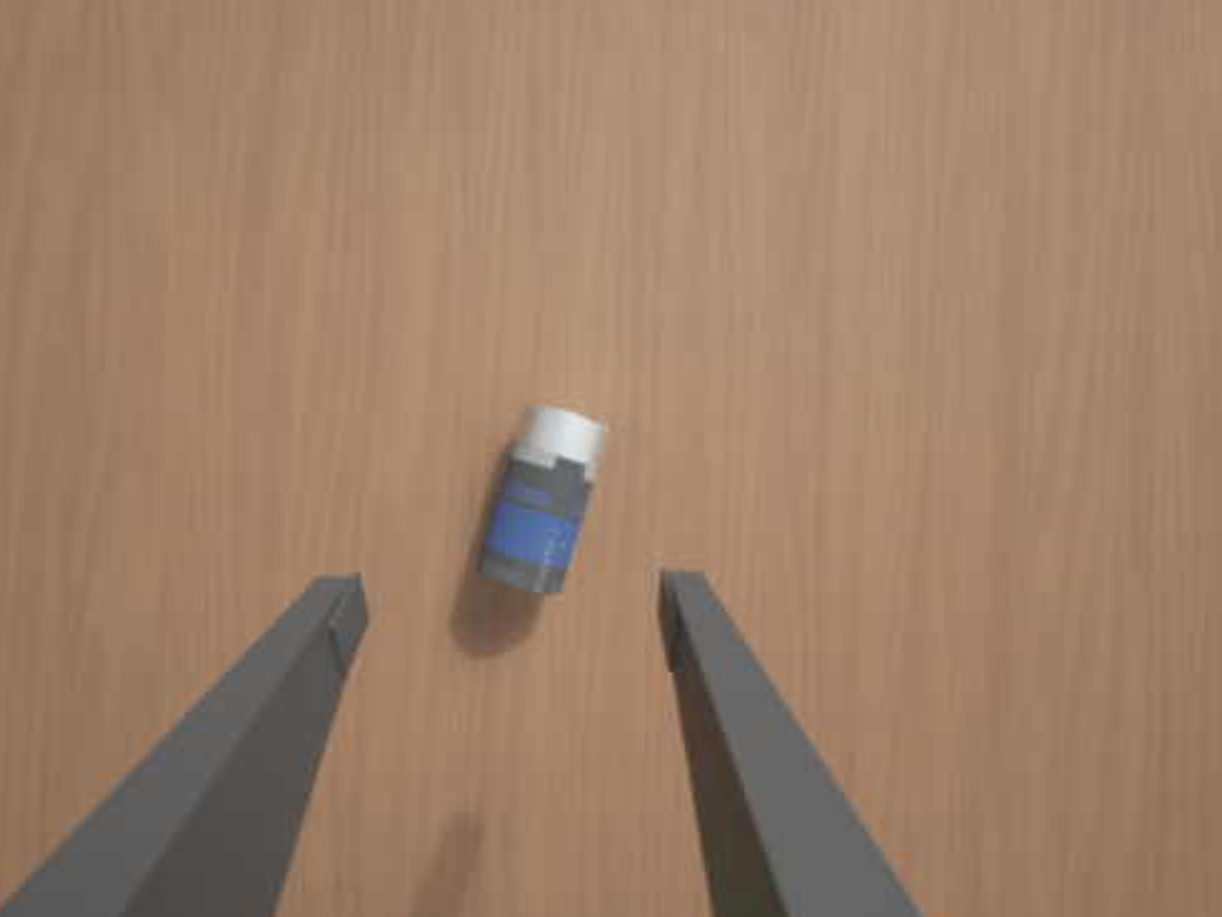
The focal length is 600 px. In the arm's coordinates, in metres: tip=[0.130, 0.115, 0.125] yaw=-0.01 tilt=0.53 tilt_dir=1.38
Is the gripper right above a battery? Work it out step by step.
Battery: pixel (541, 500)
Where the gripper would land: (508, 556)
Offset right in the image ~ 0.009 m
Offset up in the image ~ 0.016 m
Image right, in the arm's axes = (cos(yaw), sin(yaw)) = (cos(-0.01), sin(-0.01)) = (1.000, -0.010)
Image up, in the arm's axes = (-sin(yaw), cos(yaw)) = (0.010, 1.000)
Move = offset right * image right + offset up * image up = 0.009 * (1.000, -0.010) + 0.016 * (0.010, 1.000) = (0.009, 0.016) m
Goal = tip + move = (0.130, 0.115) + (0.009, 0.016) = (0.139, 0.131) m
Distance to move = sqrt(0.009**2 + 0.016**2) = 0.018 m
Lined up (within 0.02 m)? 0.018 < 0.02, so yes
